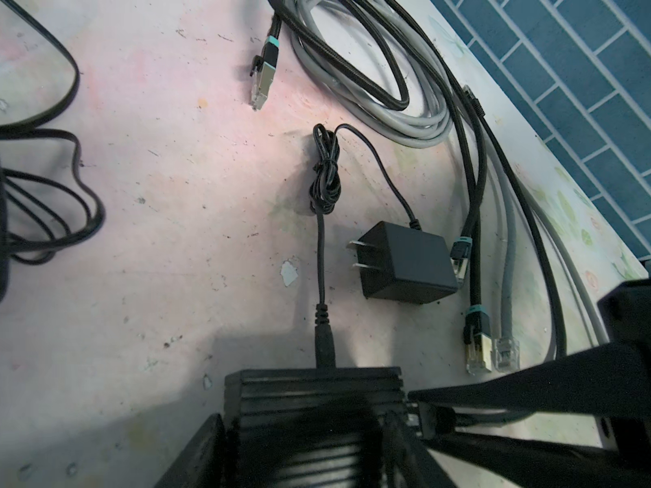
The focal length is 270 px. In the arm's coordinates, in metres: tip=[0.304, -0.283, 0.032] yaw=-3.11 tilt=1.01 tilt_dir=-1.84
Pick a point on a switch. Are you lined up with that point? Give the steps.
Switch: at (314, 388)
Where the gripper would land if lowered vertically: (299, 425)
Offset right in the image ≈ 0.002 m
Offset up in the image ≈ 0.011 m
Image right, in the arm's axes = (cos(yaw), sin(yaw)) = (cos(-3.11), sin(-3.11)) = (-1.000, -0.032)
Image up, in the arm's axes = (-sin(yaw), cos(yaw)) = (0.032, -1.000)
Move = offset right × image right + offset up × image up = 0.002 × (-1.000, -0.032) + 0.011 × (0.032, -1.000) = (-0.002, -0.011) m
Target = tip + move = (0.304, -0.283) + (-0.002, -0.011) = (0.302, -0.294) m
Length of the move = √((-0.002)² + (-0.011)²) = 0.011 m
Lined up (within 0.02 m)? 0.011 < 0.02, so yes
